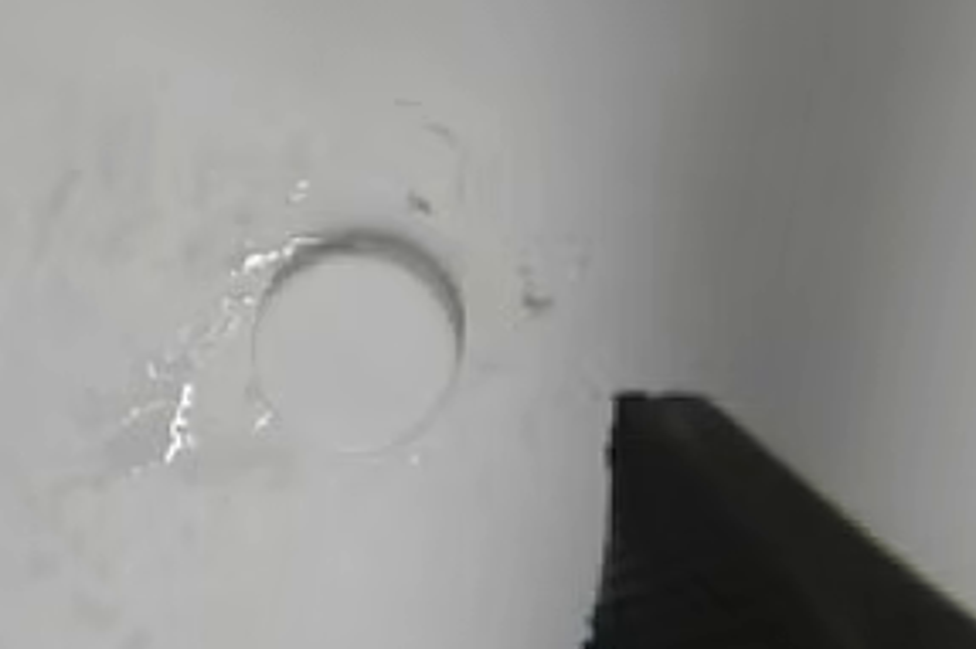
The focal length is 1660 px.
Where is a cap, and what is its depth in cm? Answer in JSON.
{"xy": [362, 344], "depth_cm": 31.8}
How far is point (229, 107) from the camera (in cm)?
31.8
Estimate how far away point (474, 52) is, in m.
0.309
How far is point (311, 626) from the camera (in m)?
0.332
